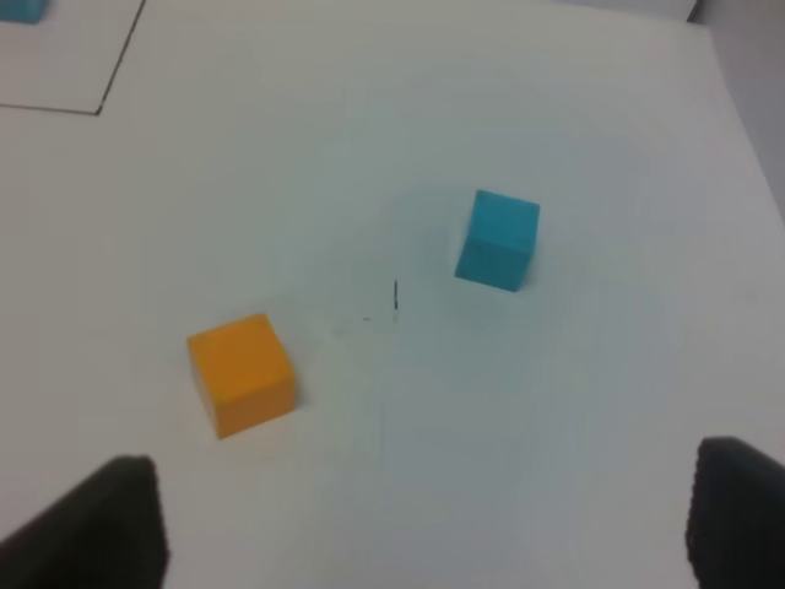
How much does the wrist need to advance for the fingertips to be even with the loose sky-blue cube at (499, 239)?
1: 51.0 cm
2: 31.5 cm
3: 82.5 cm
2: 31.5 cm
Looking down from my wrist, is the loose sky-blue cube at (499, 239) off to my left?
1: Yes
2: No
2: No
